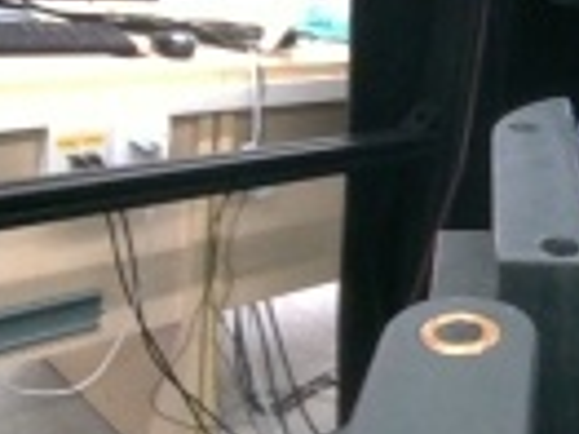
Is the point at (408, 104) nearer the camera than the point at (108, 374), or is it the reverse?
The point at (408, 104) is in front.
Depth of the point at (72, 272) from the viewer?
That's 1.44 m.
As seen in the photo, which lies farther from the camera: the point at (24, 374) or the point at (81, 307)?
The point at (24, 374), I'd say.
